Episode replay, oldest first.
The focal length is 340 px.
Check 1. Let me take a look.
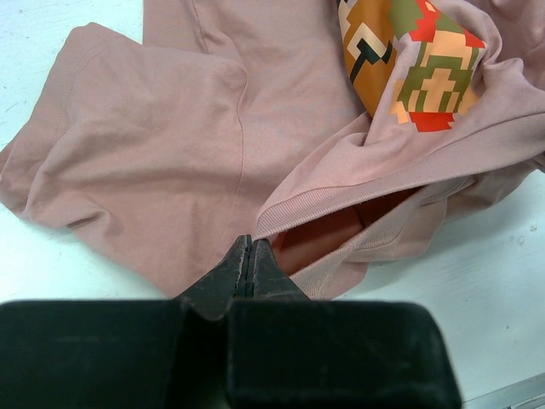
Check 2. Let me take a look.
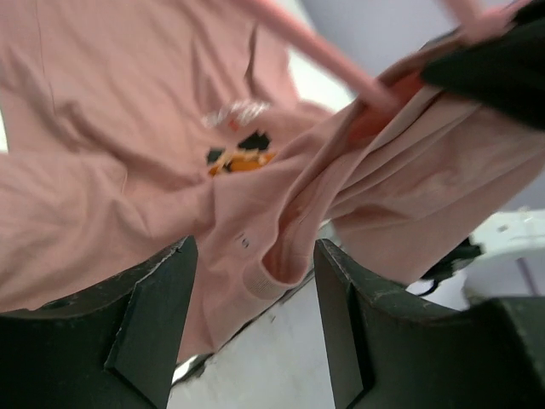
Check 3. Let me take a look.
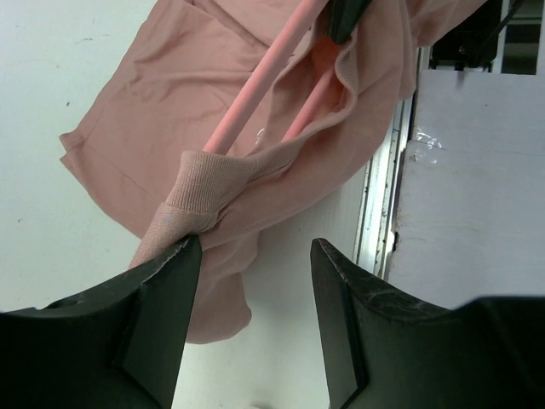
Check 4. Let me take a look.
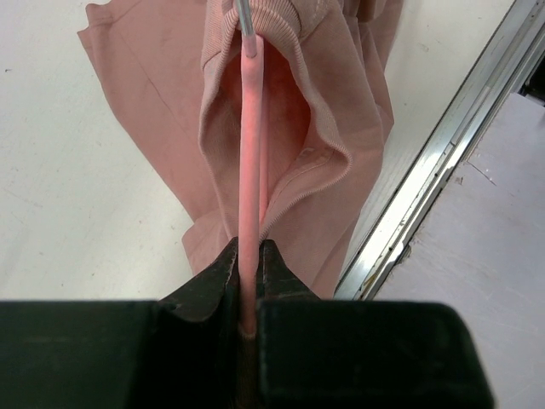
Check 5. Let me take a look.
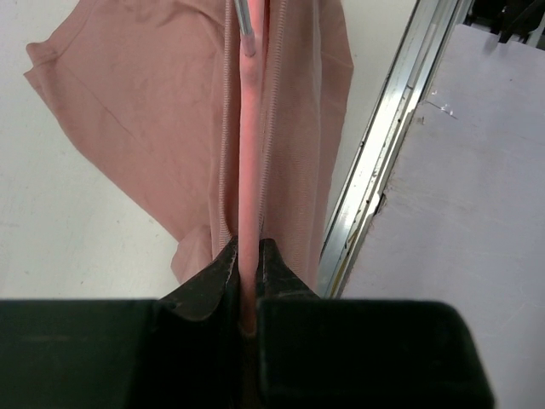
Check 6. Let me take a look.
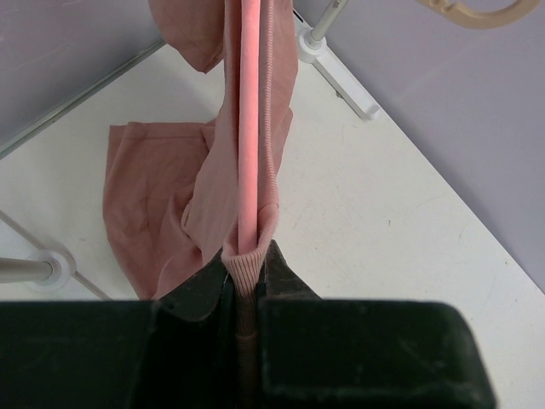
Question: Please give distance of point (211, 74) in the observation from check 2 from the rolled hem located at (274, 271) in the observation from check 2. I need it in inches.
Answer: 11.8 in

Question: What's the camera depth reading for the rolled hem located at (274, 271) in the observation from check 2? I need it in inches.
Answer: 9.1 in

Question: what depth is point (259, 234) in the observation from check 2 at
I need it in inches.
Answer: 9.6 in

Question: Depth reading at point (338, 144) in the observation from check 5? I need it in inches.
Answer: 14.8 in

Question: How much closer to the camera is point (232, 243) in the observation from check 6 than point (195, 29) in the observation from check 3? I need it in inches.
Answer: 15.0 in

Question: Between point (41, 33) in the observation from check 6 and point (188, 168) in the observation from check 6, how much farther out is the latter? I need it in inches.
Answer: 5.7 in

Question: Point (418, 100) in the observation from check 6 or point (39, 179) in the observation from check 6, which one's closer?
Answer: point (39, 179) in the observation from check 6

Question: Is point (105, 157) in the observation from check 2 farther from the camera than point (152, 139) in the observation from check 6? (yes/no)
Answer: no

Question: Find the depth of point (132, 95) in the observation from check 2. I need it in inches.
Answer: 13.6 in

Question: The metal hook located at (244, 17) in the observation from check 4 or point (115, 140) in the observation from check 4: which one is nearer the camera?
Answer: the metal hook located at (244, 17) in the observation from check 4

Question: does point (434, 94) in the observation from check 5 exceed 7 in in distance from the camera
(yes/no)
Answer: yes

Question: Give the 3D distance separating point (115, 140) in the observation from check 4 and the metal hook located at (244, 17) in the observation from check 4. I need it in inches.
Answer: 14.9 in

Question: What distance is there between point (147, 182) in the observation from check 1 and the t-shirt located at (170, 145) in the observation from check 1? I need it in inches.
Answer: 1.3 in

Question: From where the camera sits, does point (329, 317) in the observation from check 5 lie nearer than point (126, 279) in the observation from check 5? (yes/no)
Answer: yes

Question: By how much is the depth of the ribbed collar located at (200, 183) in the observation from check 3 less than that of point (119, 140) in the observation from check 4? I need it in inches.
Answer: 11.7 in

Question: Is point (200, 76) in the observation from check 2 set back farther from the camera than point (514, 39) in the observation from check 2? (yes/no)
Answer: yes

